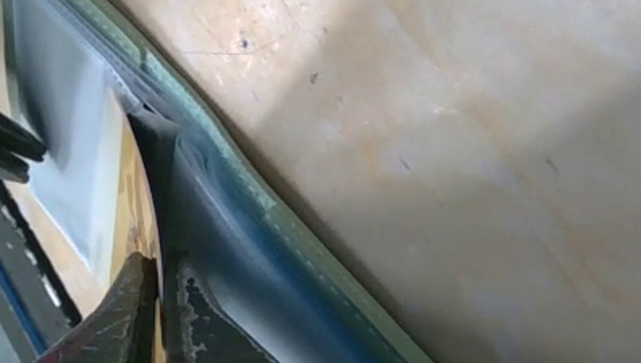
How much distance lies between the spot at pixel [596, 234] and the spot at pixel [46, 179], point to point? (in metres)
0.166 m
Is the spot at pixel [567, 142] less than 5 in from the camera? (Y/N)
Y
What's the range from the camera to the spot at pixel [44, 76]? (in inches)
6.9 in
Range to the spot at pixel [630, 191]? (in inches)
3.3 in
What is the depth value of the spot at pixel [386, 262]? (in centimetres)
11.8 cm
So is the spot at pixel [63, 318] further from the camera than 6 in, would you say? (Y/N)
Y
